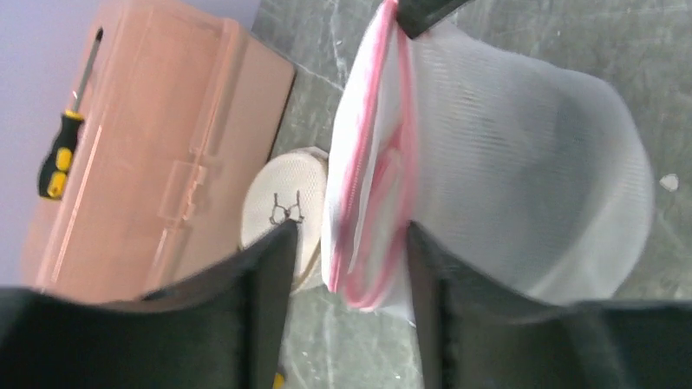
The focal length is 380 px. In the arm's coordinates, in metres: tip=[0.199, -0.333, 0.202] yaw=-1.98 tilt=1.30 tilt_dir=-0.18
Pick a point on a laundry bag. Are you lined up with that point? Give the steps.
Laundry bag: at (488, 148)
Going straight down, the gripper lands at: (351, 226)
Gap right in the picture ≈ 0.041 m
Gap up in the picture ≈ 0.039 m
Picture right, in the arm's axes = (cos(yaw), sin(yaw)) = (cos(-1.98), sin(-1.98)) = (-0.398, -0.917)
Picture up, in the arm's axes = (-sin(yaw), cos(yaw)) = (0.917, -0.398)
Move = gap right × picture right + gap up × picture up = 0.041 × (-0.398, -0.917) + 0.039 × (0.917, -0.398) = (0.019, -0.053) m
Goal = tip + move = (0.199, -0.333) + (0.019, -0.053) = (0.218, -0.386) m
Length of the move = √(0.019² + (-0.053)²) = 0.056 m
Lined up (within 0.02 m)? 0.056 ≥ 0.02, so no
